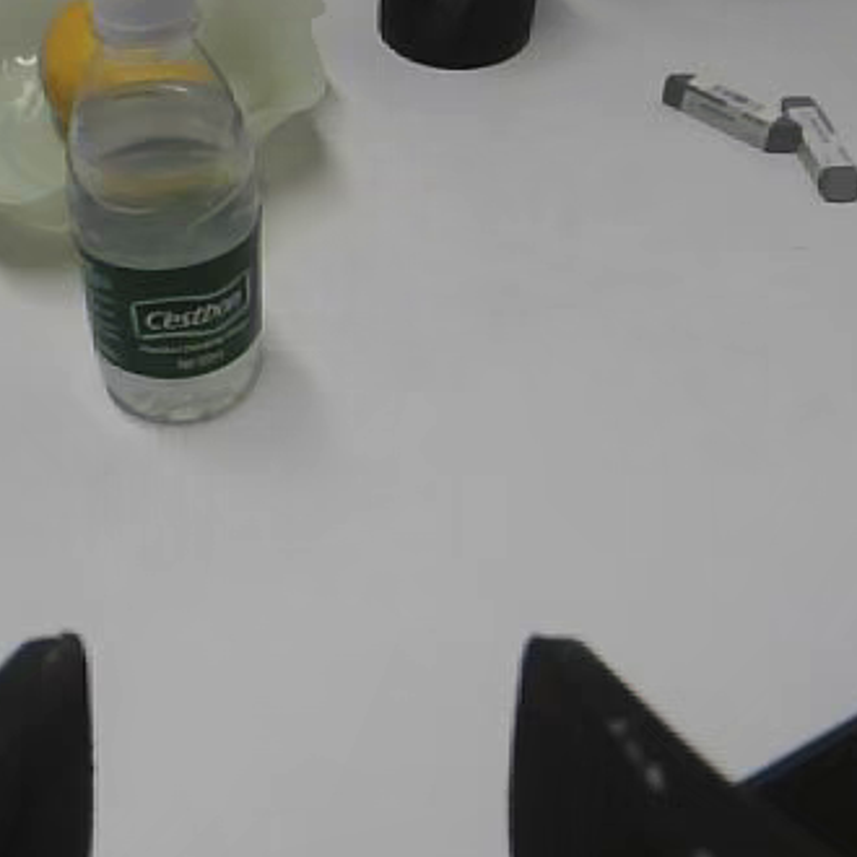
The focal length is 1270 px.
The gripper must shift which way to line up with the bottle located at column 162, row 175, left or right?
Looks like left.
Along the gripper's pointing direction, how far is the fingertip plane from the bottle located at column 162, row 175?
About 289 mm, forward only.
